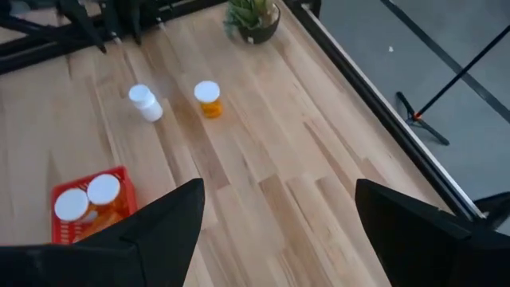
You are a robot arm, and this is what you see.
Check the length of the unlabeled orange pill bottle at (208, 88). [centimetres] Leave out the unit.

7.3

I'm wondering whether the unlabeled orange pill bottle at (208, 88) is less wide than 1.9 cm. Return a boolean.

false

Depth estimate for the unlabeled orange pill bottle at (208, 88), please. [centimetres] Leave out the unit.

46.8

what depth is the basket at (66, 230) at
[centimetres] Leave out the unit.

38.8

